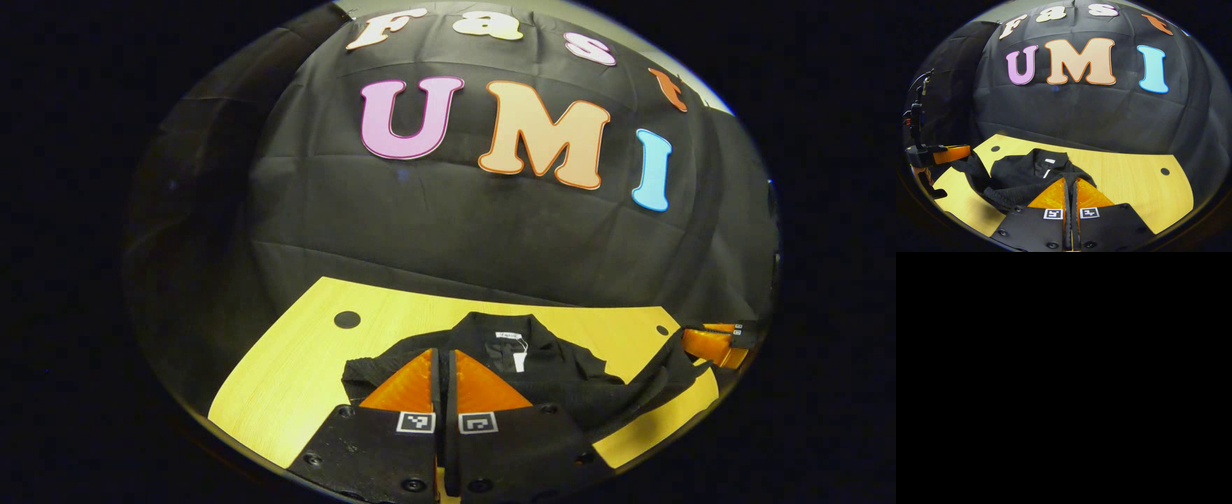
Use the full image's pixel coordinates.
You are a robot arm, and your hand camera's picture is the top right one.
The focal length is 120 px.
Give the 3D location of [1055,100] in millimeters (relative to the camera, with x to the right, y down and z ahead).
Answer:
(-49, -159, 629)

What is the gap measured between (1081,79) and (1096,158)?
434 mm

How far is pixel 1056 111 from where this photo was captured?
0.647 metres

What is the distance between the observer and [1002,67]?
617mm

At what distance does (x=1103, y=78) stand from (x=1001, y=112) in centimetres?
70.9

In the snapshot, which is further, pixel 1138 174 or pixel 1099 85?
pixel 1099 85

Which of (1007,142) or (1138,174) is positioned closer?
(1138,174)

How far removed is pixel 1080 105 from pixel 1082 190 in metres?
0.532

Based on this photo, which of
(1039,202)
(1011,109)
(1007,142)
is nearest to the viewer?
(1039,202)

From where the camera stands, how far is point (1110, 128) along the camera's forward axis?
562mm

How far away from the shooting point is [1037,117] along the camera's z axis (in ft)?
2.293

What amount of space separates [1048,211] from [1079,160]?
39.7 cm

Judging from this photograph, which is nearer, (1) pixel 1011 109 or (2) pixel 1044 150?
(2) pixel 1044 150

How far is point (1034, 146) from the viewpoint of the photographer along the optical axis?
551 millimetres

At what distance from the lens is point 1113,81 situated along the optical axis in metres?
0.485

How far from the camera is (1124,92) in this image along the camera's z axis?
481 millimetres

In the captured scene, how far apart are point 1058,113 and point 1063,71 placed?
0.272 m

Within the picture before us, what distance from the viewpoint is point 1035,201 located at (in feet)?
0.255

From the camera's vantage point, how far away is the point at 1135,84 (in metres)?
0.443

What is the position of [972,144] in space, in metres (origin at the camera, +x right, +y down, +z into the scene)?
(-0.929, 0.184, 0.866)

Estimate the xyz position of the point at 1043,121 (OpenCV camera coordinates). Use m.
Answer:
(-0.122, -0.032, 0.696)

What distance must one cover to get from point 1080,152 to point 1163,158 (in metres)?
0.439

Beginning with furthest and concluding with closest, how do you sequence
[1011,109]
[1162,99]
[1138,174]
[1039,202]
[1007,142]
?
[1011,109] → [1007,142] → [1162,99] → [1138,174] → [1039,202]
